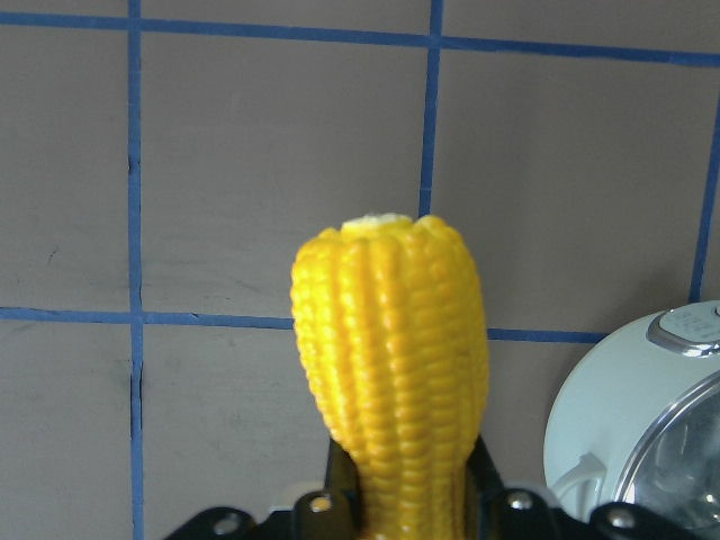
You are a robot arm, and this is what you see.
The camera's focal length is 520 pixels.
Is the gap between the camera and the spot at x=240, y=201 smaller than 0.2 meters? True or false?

False.

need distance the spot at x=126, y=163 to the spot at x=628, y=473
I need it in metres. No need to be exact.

It comes to 0.43 meters.

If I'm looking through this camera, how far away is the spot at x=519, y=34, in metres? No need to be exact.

The depth is 0.42 meters.

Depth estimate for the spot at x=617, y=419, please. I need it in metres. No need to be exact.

It's roughly 0.35 meters from the lens.

